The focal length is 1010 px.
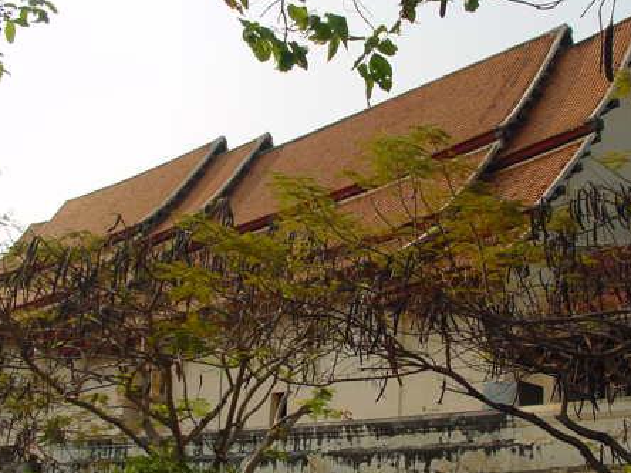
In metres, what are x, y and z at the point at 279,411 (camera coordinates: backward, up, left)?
(-11.98, -2.08, 0.43)

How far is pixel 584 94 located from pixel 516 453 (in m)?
8.12

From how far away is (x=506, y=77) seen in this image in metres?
18.2

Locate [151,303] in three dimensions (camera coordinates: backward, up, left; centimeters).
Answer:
(-941, -62, 152)

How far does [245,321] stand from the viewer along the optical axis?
9.11 metres

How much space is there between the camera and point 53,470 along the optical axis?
14.4 meters

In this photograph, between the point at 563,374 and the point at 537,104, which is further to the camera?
the point at 537,104

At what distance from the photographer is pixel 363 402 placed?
589 inches

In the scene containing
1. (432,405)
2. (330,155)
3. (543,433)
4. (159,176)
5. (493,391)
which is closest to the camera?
(543,433)

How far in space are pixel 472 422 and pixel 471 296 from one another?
2475 millimetres

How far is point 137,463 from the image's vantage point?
742 centimetres

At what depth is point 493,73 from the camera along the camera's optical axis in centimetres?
1880

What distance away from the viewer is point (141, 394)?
975 cm

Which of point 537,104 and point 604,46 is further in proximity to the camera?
point 537,104

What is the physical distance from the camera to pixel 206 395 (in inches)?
684

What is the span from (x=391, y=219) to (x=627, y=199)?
6.49 metres

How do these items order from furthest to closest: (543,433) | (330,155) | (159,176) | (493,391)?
1. (159,176)
2. (330,155)
3. (493,391)
4. (543,433)

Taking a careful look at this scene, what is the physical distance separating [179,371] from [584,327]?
4119 mm

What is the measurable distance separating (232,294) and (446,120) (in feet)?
31.5

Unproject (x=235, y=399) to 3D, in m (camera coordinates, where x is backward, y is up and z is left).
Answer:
(-9.08, -1.47, 0.72)

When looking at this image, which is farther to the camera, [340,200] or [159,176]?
[159,176]

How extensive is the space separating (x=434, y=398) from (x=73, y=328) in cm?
583

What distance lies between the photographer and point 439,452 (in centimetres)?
966
